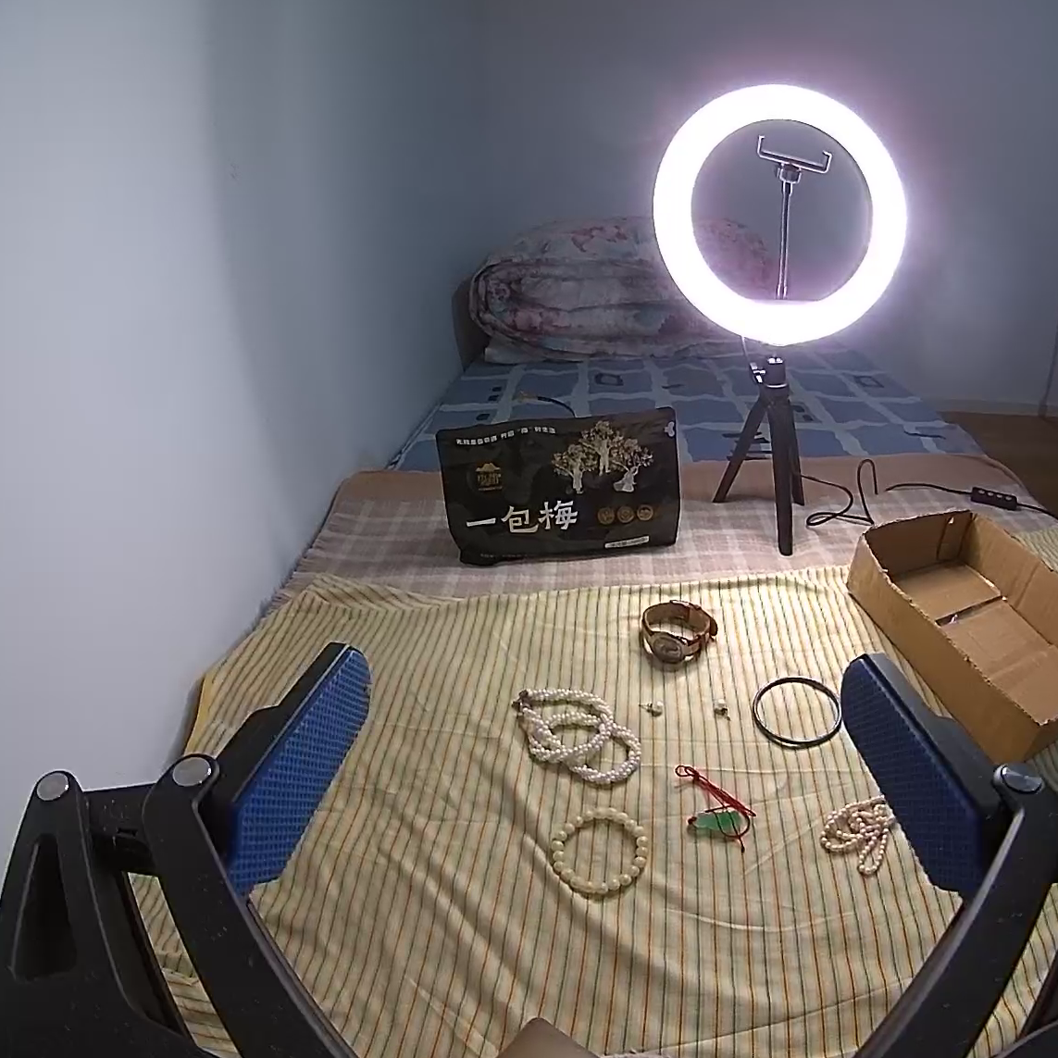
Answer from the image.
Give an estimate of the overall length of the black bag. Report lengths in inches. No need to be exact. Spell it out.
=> Nine inches.
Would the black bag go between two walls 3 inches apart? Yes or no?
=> No.
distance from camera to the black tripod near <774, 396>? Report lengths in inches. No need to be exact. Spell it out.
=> Twenty-three inches.
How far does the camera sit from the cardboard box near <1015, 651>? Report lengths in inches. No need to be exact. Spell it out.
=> Sixteen inches.
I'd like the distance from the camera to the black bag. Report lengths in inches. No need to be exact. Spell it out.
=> Twenty-three inches.
